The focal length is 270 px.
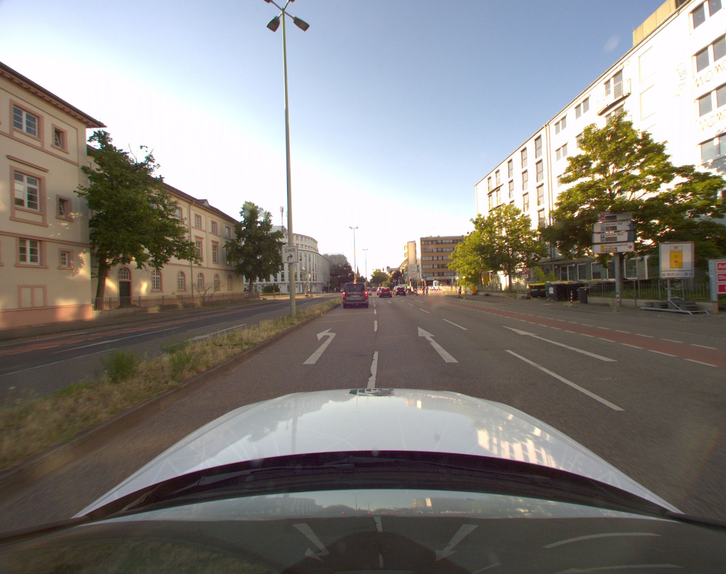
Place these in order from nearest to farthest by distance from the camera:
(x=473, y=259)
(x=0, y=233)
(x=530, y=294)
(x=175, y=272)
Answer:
(x=0, y=233)
(x=530, y=294)
(x=175, y=272)
(x=473, y=259)

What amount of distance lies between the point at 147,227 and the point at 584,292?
2848 centimetres

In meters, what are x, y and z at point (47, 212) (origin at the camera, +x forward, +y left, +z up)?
(15.31, 18.08, 4.07)

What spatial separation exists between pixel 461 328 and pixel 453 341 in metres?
2.33

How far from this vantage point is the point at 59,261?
1573 centimetres

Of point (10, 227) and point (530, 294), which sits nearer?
point (10, 227)

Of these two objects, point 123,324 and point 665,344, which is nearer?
point 665,344

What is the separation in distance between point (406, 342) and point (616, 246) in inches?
575

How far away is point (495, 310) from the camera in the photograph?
15942mm

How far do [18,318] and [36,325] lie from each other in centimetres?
91

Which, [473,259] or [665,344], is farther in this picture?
[473,259]

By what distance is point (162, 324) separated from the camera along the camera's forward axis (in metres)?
14.8

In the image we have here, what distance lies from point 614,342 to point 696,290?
1436 centimetres

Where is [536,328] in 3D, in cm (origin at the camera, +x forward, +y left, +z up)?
(937, -581, -147)

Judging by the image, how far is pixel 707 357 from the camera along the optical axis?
17.9ft

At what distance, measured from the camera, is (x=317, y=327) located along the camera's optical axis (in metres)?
10.8

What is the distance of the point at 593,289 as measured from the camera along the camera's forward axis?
1746 cm

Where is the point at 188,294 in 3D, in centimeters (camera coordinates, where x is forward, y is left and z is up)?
(3271, 2160, -114)

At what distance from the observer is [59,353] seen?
772 centimetres

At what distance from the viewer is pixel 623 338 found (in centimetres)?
735

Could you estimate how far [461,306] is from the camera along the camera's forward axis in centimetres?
1966

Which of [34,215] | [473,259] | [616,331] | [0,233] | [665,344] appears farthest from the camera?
[473,259]

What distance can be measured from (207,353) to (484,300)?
26.2m
